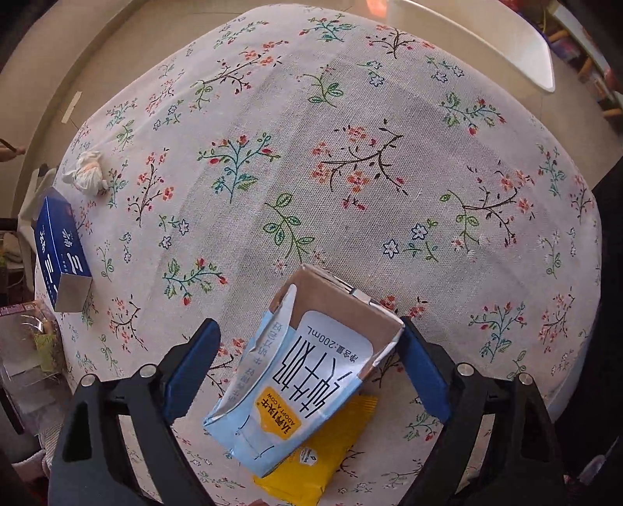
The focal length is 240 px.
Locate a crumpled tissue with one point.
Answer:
[88, 173]

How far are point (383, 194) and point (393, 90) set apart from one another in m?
0.07

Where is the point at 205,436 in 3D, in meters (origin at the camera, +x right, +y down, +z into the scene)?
(-0.085, 0.150, 0.147)

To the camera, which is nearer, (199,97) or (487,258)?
(487,258)

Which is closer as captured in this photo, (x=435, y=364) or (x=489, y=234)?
(x=435, y=364)

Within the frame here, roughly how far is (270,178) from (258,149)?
0.02m

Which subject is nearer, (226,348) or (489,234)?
(489,234)

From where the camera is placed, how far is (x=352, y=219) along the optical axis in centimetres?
12.2

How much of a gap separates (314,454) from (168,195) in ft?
0.67

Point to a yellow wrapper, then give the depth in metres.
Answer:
(331, 459), 0.120 metres

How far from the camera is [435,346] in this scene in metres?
0.08

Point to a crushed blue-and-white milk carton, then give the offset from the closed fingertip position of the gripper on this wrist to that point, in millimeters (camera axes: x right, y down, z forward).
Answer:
[308, 374], offset (1, 15, -36)

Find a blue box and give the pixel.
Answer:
(58, 253)

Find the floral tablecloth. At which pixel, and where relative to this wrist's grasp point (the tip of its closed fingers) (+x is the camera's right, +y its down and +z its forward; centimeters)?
(312, 175), offset (0.3, -7.9, -0.7)

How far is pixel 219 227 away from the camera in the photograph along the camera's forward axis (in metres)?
0.13

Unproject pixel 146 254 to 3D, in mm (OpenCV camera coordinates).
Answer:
(-116, -3, 145)

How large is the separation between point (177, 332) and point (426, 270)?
0.535 feet

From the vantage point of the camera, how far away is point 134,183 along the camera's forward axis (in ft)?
0.48

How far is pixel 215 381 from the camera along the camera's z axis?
5.58 inches

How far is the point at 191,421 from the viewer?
0.486 feet

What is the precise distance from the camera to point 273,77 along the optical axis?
12.4 centimetres

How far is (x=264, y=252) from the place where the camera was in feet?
0.43
